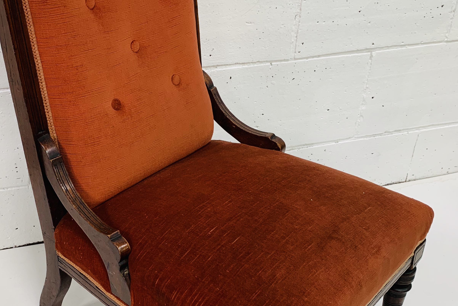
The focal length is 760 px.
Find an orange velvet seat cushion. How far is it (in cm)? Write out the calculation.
Location: (252, 258)
Opposite edges: (61, 255), (409, 255)
Apparent size = 409 - 61 = 348 px
True size: about 59.1 cm
Depth = focal length * true size / apparent size = 760 * 59.1 / 348 = 129.1 cm
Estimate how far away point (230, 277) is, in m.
1.220
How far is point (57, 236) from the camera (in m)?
1.478
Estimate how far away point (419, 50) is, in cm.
204.5
